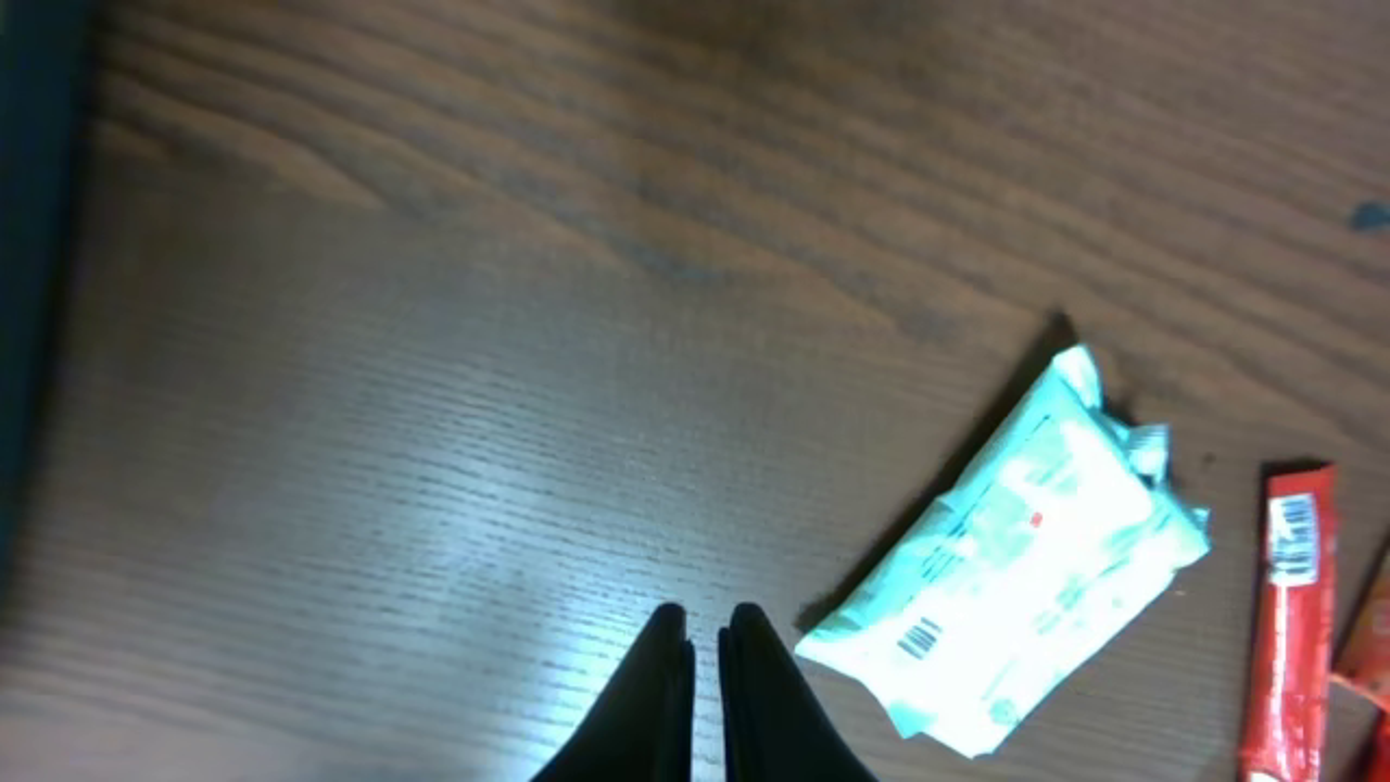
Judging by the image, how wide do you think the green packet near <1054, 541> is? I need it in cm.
7.5
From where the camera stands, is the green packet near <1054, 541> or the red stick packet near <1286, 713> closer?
green packet
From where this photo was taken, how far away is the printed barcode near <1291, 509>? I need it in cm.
24.6
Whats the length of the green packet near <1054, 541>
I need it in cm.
13.0
